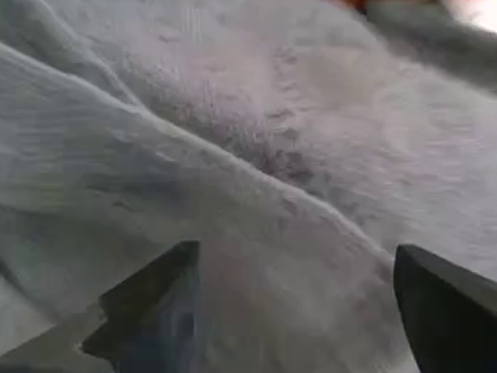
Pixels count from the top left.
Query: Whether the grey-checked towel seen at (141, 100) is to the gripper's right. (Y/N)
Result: N.
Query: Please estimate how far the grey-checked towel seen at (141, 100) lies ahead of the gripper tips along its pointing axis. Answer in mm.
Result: 12 mm.
